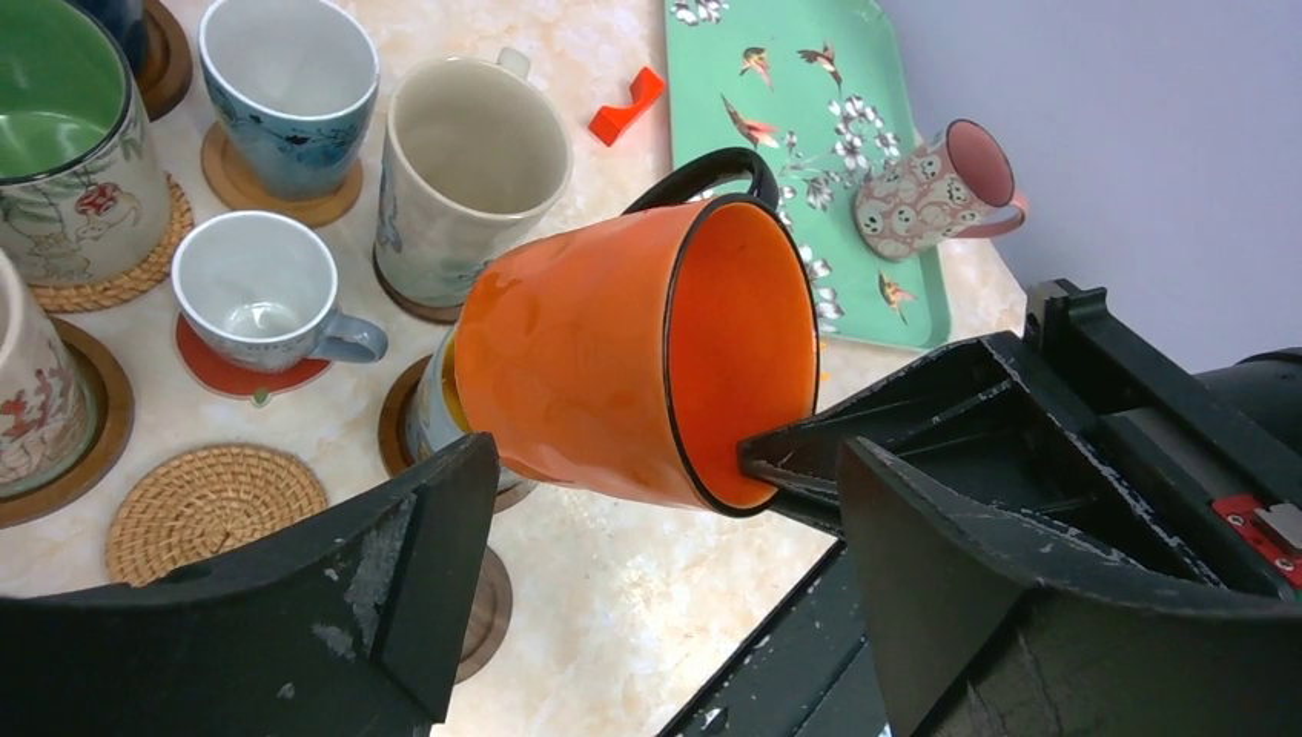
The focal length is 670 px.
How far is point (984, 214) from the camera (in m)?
0.572
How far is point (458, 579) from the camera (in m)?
0.121
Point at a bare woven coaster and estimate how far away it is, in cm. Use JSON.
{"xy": [228, 492], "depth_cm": 35.5}
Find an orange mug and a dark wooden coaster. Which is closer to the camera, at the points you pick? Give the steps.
Orange mug: pixel (634, 344), depth ≈ 15.6 cm
Dark wooden coaster: pixel (65, 490), depth ≈ 32.1 cm
Depths: 15.6 < 32.1
Closer: orange mug
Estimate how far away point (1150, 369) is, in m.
0.152
